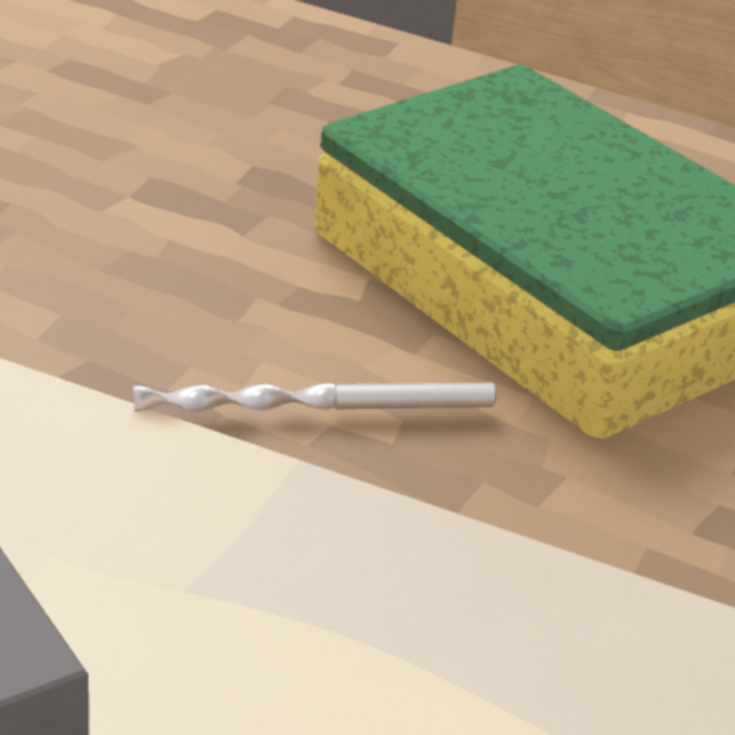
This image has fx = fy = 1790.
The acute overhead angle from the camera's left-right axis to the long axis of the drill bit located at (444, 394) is 8 degrees.
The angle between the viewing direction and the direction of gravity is 54 degrees.
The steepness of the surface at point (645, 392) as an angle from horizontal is 90 degrees.
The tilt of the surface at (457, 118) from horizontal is 0 degrees.
